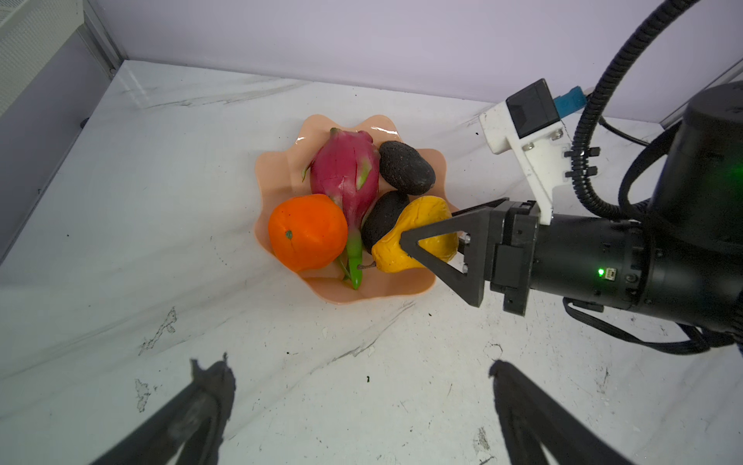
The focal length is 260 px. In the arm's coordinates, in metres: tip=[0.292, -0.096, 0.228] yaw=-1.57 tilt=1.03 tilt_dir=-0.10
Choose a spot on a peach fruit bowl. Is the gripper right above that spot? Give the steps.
Peach fruit bowl: pixel (341, 295)
Going straight down, the gripper lands at: (335, 393)
Offset right in the picture ~ -0.002 m
Offset up in the picture ~ 0.078 m
Picture right, in the arm's axes = (cos(yaw), sin(yaw)) = (cos(-1.57), sin(-1.57)) = (0.001, -1.000)
Picture up, in the arm's axes = (-sin(yaw), cos(yaw)) = (1.000, 0.001)
Move = offset right * picture right + offset up * picture up = -0.002 * (0.001, -1.000) + 0.078 * (1.000, 0.001) = (0.078, 0.002) m
Goal = tip + move = (0.292, -0.096) + (0.078, 0.002) = (0.370, -0.094) m
Length of the move = sqrt(0.078**2 + 0.002**2) = 0.078 m
Lined up (within 0.02 m)? 0.078 >= 0.02, so no
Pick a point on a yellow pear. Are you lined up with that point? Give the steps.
Yellow pear: pixel (392, 252)
Going straight down, the gripper lands at: (335, 393)
Offset right in the picture ~ 0.039 m
Offset up in the picture ~ 0.100 m
Picture right, in the arm's axes = (cos(yaw), sin(yaw)) = (cos(-1.57), sin(-1.57)) = (0.001, -1.000)
Picture up, in the arm's axes = (-sin(yaw), cos(yaw)) = (1.000, 0.001)
Move = offset right * picture right + offset up * picture up = 0.039 * (0.001, -1.000) + 0.100 * (1.000, 0.001) = (0.100, -0.039) m
Goal = tip + move = (0.292, -0.096) + (0.100, -0.039) = (0.392, -0.135) m
Length of the move = sqrt(0.100**2 + (-0.039)**2) = 0.107 m
Lined up (within 0.02 m)? 0.107 >= 0.02, so no
